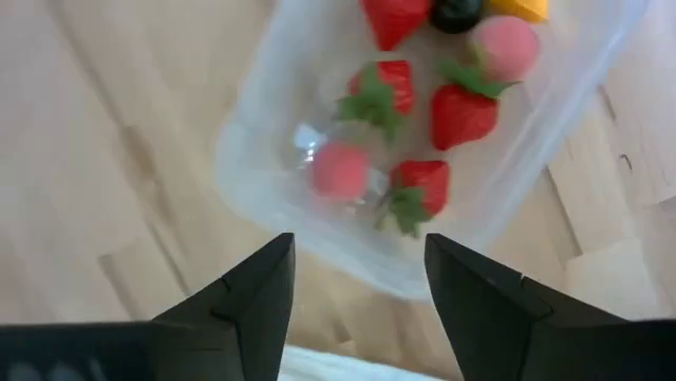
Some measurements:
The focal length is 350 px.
To move the small round pink toy fruit at 503,40 toward the frame edge it is already nearest, should the wrist yaw right or left?
Left.
Suppose someone rolled the red strawberry at 397,16 directly at the small round pink toy fruit at 503,40. Would it head toward the left or right of the photo?
Right.
